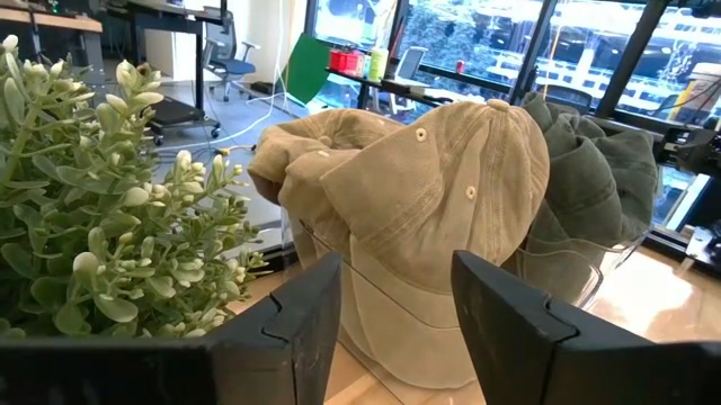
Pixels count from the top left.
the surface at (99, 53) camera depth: 2.370 m
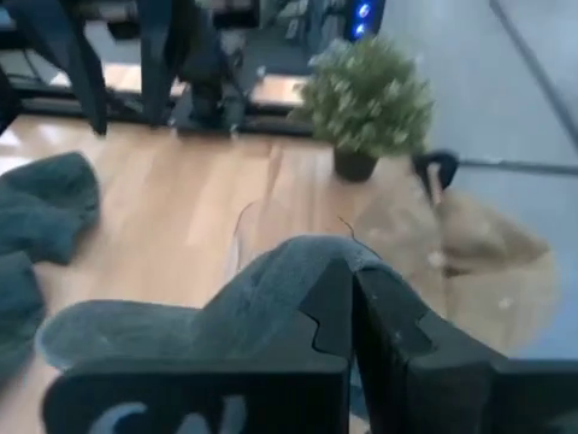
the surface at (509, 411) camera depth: 0.035 m
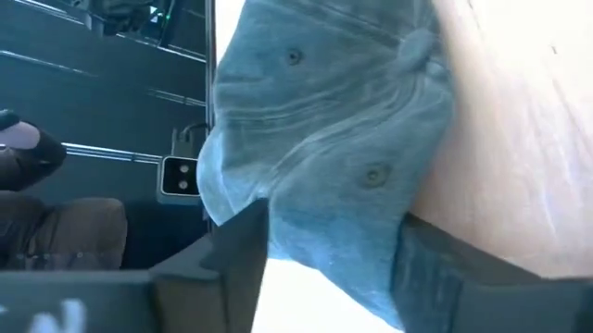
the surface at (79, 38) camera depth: 2.425 m
